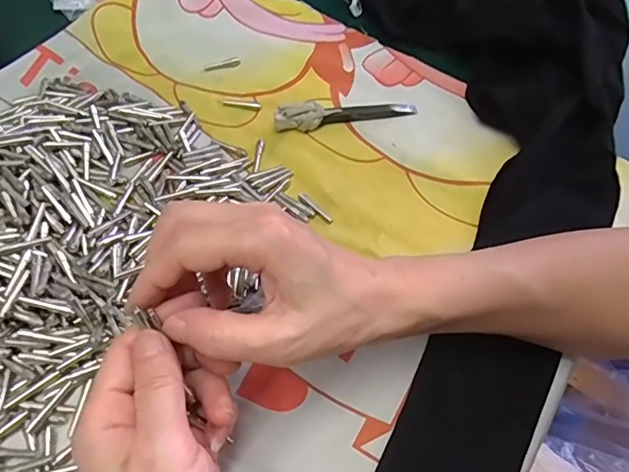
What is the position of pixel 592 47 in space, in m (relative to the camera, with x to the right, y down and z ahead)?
(0.207, -0.140, 0.365)

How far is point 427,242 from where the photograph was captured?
0.318m

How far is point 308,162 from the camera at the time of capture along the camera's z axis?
0.341 metres

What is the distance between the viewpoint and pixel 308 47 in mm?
406

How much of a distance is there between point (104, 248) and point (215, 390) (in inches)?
5.02

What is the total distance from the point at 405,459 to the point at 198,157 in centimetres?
22.7

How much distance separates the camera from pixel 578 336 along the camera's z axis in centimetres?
25.5

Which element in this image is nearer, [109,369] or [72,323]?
[109,369]

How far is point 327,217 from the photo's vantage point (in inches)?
12.61

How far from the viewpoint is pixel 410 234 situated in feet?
1.042

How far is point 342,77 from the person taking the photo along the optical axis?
389 millimetres

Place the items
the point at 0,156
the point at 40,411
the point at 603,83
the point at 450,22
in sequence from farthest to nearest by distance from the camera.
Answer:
the point at 450,22 → the point at 603,83 → the point at 0,156 → the point at 40,411

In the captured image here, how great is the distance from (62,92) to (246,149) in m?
0.147

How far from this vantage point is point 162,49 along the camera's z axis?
39.2 centimetres

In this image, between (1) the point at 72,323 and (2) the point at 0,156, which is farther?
(2) the point at 0,156

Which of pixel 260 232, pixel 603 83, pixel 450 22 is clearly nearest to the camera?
pixel 260 232

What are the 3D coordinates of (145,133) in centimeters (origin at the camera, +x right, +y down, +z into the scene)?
(-11.9, -7.3, 34.4)

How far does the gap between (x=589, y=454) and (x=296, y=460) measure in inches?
25.03

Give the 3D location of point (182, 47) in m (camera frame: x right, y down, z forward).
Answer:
(-0.107, -0.153, 0.395)

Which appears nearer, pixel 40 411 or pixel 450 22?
pixel 40 411

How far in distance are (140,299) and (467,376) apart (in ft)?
0.572

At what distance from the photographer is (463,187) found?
332 millimetres

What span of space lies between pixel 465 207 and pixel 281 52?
0.200 meters
